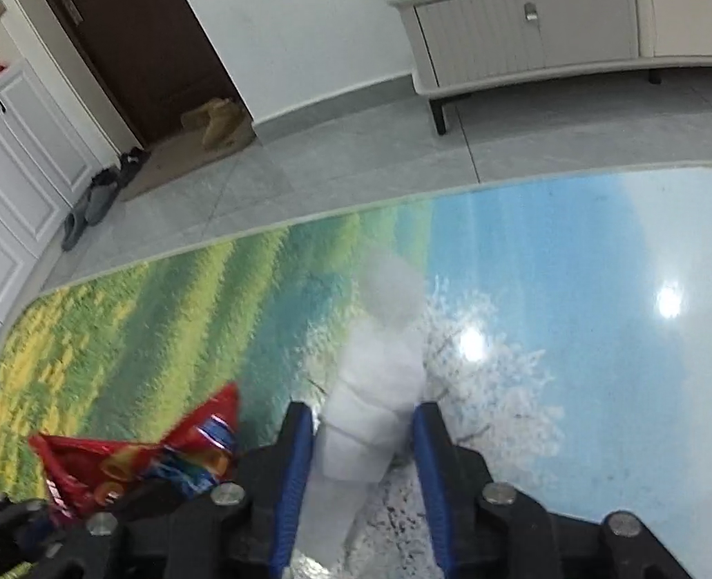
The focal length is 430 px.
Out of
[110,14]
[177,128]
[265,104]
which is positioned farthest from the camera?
[177,128]

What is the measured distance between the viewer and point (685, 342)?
107 mm

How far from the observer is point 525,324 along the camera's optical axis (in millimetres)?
136

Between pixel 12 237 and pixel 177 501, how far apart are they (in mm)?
1962

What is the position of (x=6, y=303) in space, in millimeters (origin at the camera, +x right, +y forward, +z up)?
(-1476, 1340, -44)

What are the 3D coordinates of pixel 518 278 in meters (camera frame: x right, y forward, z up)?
(0.060, 0.149, 0.004)

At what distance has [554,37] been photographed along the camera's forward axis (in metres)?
0.828

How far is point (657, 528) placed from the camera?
7.9 centimetres

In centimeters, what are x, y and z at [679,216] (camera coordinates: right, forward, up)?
(13.3, 13.6, 3.2)

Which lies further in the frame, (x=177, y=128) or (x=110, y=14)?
(x=177, y=128)

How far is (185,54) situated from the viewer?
170.2cm

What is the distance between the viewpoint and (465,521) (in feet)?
0.232

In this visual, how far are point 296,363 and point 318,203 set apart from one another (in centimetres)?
95.2

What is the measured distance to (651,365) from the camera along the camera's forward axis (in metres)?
0.109

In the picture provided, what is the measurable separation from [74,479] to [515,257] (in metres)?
0.174

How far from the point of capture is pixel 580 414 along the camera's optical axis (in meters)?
0.110

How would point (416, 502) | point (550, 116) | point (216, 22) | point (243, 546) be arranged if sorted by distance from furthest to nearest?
point (216, 22)
point (550, 116)
point (416, 502)
point (243, 546)

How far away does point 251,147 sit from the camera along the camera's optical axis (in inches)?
58.23

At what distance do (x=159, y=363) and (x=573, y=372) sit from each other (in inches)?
7.17

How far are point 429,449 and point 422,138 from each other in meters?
1.118

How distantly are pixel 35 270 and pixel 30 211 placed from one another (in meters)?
0.277

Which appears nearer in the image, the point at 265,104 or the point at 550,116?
the point at 550,116

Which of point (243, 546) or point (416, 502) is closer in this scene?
point (243, 546)
